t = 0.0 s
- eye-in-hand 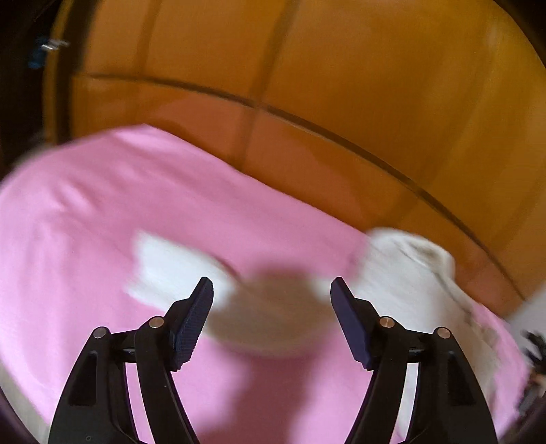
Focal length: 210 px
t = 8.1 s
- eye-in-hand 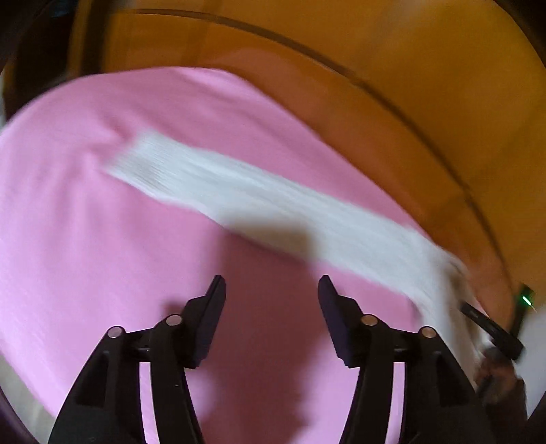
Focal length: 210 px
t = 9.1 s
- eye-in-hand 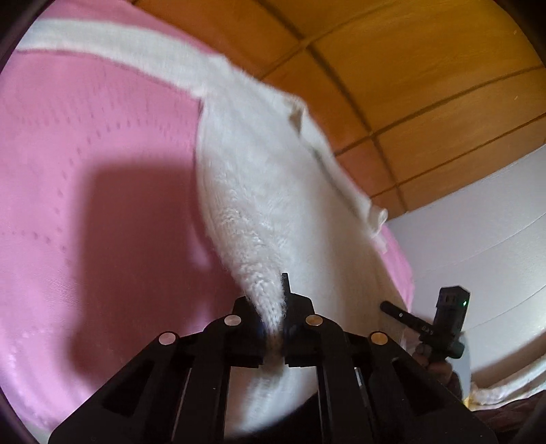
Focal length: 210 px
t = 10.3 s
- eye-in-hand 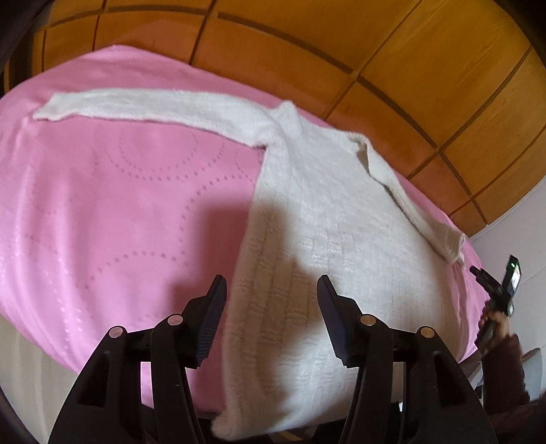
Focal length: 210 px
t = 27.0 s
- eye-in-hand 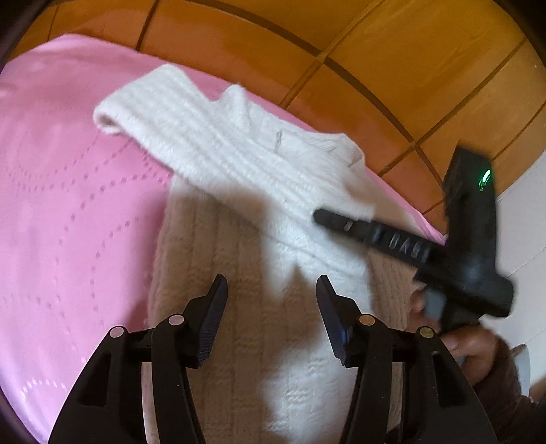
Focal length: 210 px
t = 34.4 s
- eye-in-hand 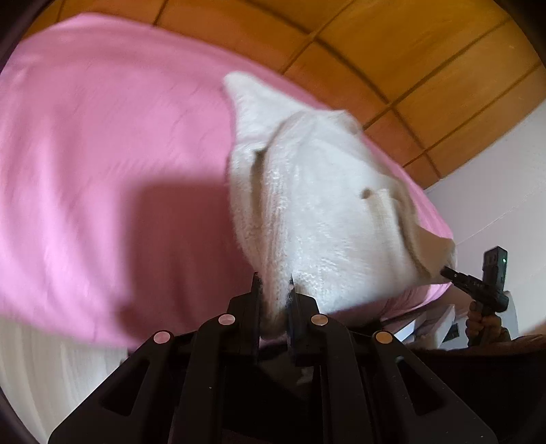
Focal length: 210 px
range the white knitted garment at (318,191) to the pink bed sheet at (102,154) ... 20 cm
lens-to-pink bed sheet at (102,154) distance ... 11 cm
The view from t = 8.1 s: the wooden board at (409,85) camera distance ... 28 cm
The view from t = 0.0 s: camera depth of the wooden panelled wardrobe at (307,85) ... 36 cm
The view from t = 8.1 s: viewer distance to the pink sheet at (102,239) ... 12 cm
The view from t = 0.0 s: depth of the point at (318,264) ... 32 cm
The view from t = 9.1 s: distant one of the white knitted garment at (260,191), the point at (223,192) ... The white knitted garment at (260,191)
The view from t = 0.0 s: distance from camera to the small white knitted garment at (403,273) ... 39 cm
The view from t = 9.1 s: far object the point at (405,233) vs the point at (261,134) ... The point at (405,233)
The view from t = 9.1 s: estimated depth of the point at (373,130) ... 55 cm
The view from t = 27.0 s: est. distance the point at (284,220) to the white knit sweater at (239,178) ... 6 cm
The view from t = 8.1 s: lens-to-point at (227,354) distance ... 12 cm
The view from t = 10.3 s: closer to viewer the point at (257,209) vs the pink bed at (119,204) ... The pink bed at (119,204)
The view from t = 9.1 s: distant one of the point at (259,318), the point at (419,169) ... The point at (419,169)
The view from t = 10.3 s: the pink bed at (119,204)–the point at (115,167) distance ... 5 cm
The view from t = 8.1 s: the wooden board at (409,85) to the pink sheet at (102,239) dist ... 52 cm
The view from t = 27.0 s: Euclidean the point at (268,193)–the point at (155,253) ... 13 cm
